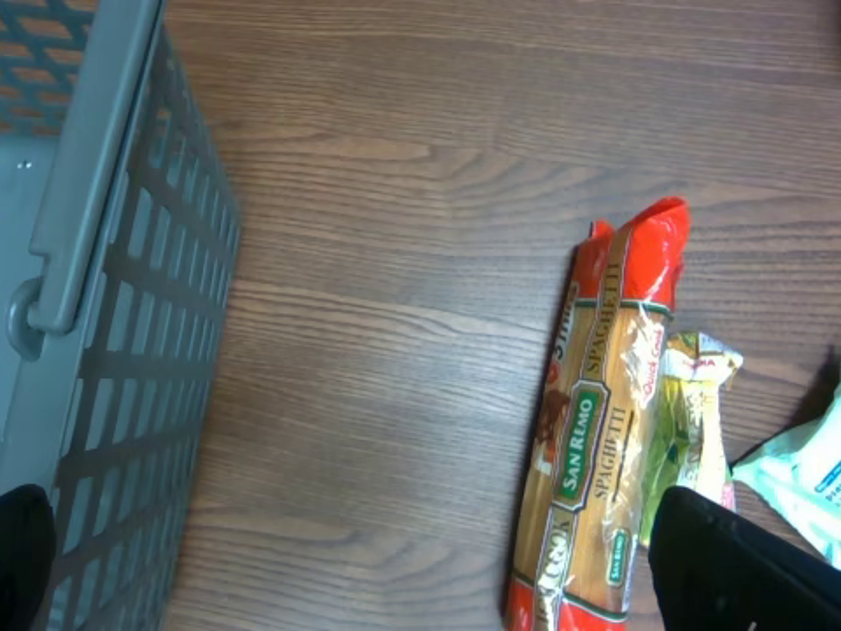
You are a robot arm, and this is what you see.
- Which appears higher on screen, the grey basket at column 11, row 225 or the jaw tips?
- The grey basket at column 11, row 225
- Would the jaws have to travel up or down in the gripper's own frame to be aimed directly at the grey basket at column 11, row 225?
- Down
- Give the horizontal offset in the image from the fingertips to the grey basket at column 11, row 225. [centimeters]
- Left 26 centimeters
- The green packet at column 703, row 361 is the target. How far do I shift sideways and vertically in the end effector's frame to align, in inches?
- Right 9 inches, then down 4 inches
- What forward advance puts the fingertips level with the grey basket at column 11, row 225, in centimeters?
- 36 centimeters
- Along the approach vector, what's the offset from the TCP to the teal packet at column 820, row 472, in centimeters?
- 20 centimeters
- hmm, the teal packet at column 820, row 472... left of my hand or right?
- Right
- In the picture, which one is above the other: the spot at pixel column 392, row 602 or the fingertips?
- The fingertips
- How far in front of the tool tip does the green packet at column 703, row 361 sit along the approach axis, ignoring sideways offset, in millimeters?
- 227 millimeters
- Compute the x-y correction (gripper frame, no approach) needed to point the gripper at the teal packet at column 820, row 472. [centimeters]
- Right 30 centimeters, then down 17 centimeters
